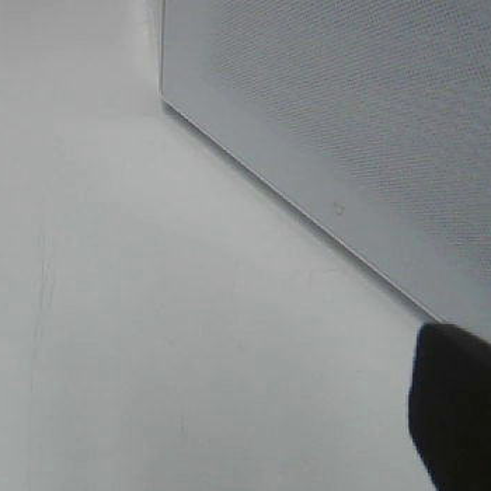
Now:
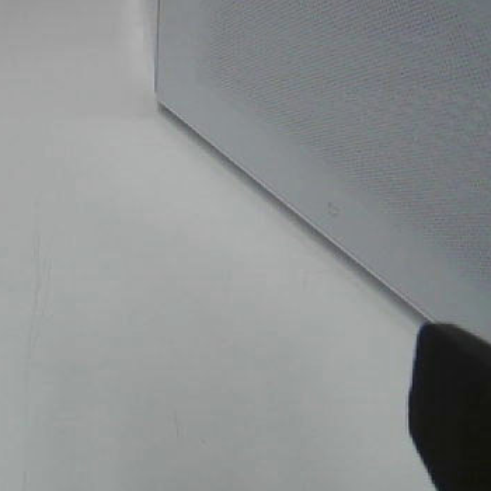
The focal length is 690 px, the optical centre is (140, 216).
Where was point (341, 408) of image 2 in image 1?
[347, 408]
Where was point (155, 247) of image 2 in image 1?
[160, 246]
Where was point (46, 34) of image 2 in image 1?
[51, 33]
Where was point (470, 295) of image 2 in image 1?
[477, 294]
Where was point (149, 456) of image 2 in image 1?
[154, 455]
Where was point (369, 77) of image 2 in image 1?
[375, 76]
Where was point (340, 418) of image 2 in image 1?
[346, 418]
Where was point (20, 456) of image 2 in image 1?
[25, 455]
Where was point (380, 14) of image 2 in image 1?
[387, 13]
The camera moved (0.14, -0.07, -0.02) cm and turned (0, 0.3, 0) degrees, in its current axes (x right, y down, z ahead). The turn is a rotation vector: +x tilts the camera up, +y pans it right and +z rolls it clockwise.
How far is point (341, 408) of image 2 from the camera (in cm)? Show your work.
In image 1: (347, 408)
Lens distortion: small
Without the rotation = (347, 408) rotated by (0, -0.3, 0) degrees = (343, 408)
Shift in x = 343 - 341 = 2 px, too small to triangulate
Depth: about 38.7 cm
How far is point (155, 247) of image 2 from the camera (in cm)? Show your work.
In image 1: (160, 246)
Lens distortion: small
Without the rotation = (160, 246) rotated by (0, -0.3, 0) degrees = (156, 246)
Shift in x = 156 - 155 = 1 px, too small to triangulate
Depth: about 46.5 cm
